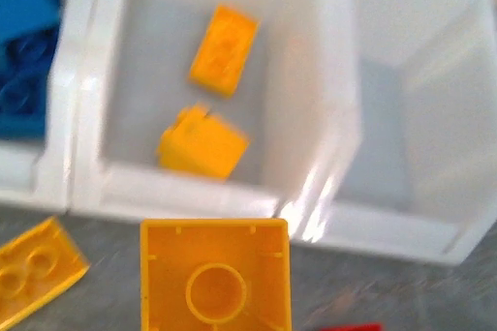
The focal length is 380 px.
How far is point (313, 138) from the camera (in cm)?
18.8
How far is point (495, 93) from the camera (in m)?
0.23
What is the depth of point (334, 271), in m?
0.25
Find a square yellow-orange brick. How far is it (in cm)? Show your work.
Pixel: (218, 65)
Opposite edges: (203, 41), (246, 59)
Size in pixels = √((246 − 203)² + (59 − 41)²) = 47 px
True size ≈ 3.1 cm
Depth = focal length × true size / size in pixels = 380 × 3.1 / 47 = 25.1 cm
